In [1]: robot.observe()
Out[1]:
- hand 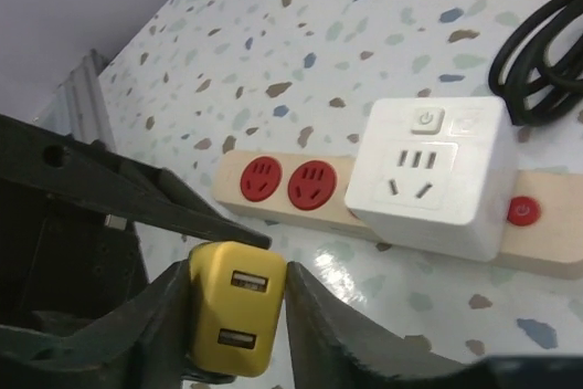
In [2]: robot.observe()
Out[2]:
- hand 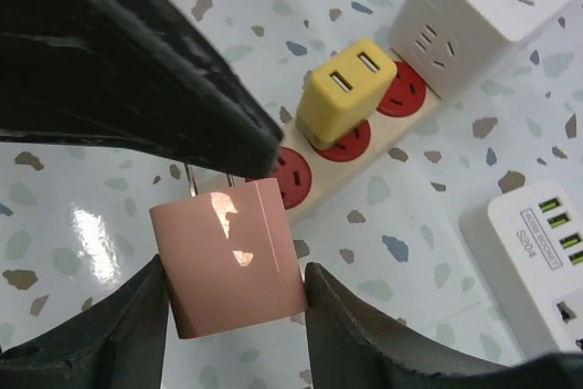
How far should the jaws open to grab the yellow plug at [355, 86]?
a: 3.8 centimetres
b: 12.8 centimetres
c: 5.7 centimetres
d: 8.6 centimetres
c
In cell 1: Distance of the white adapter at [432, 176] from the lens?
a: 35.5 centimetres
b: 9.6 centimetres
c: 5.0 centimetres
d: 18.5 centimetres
d
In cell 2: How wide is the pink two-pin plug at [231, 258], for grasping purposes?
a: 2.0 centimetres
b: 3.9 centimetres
b
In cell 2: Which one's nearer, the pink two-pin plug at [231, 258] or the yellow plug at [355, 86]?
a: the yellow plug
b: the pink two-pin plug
b
